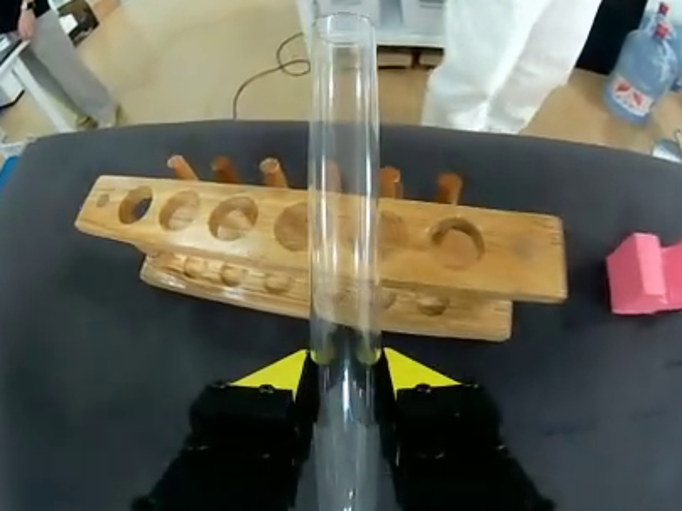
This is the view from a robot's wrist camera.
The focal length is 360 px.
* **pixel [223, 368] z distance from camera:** 8.1 inches
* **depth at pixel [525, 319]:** 7.6 inches
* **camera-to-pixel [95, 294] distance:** 9.3 inches
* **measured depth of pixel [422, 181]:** 9.5 inches
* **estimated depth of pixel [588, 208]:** 8.5 inches
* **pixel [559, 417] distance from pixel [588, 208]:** 5.9 inches
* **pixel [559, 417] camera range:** 6.5 inches
